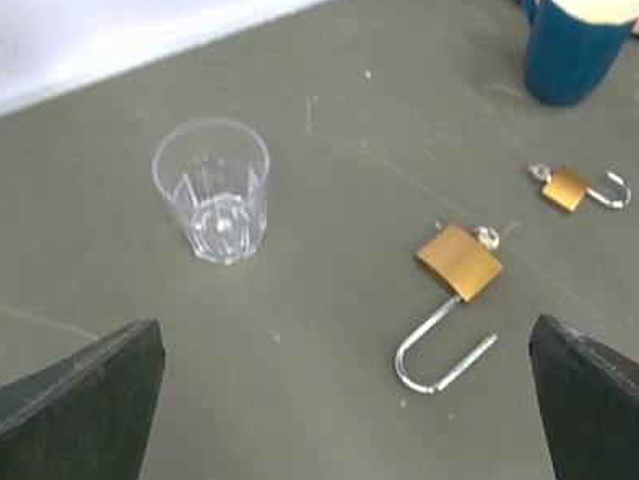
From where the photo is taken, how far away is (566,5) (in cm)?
53.3

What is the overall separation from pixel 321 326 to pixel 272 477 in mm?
118

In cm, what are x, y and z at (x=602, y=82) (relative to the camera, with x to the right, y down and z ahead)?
(28.6, -15.9, 63.4)

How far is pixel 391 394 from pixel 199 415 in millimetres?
140

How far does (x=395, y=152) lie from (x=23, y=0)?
359 millimetres

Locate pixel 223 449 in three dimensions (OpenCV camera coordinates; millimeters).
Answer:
(-67, 147, 443)

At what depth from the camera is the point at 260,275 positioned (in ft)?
1.694

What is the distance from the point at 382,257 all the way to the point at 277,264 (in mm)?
87

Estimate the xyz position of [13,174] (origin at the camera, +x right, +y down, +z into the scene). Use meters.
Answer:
(-0.271, -0.057, 0.570)

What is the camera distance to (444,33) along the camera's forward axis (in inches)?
26.36

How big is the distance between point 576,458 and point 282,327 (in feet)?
1.262

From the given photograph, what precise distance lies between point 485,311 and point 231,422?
213 mm

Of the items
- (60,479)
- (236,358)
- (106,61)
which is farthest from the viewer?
(106,61)

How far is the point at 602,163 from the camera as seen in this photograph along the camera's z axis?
579mm

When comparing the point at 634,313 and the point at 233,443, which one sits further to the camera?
the point at 634,313

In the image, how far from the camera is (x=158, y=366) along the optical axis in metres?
0.149

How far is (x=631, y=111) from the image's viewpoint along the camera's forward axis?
0.612 meters

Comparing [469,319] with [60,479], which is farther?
[469,319]

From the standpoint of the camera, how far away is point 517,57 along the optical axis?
25.60 inches

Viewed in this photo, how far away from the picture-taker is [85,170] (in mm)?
572

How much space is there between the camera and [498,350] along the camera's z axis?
481mm

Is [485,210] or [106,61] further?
[106,61]

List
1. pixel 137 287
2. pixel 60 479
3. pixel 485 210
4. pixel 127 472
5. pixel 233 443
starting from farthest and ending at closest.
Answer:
1. pixel 485 210
2. pixel 137 287
3. pixel 233 443
4. pixel 127 472
5. pixel 60 479
